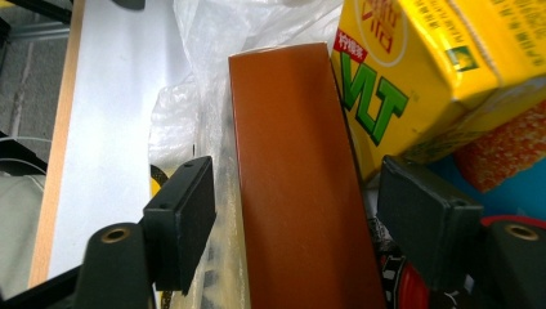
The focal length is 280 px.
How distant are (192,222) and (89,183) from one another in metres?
0.14

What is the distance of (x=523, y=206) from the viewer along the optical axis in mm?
106

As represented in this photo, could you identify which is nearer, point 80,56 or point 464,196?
point 464,196

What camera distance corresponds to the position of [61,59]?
41.69 inches

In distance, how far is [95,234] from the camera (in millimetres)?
62

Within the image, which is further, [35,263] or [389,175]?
[35,263]

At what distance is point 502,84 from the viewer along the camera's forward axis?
0.07 m

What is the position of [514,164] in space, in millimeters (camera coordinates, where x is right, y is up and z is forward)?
(92, -4, 106)

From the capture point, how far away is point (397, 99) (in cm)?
9.5

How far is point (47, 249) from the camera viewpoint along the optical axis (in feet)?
0.55

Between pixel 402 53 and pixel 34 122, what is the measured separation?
1.25 m

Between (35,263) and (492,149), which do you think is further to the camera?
(35,263)

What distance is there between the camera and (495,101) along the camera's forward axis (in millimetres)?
74

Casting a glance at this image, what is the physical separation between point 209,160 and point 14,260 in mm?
254

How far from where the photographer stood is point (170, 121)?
0.17 m

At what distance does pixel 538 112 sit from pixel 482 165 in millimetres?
32

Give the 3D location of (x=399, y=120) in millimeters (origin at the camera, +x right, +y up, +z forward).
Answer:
(44, 12, 96)

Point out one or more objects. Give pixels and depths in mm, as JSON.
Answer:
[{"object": "brown box", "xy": [296, 179], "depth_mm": 110}]
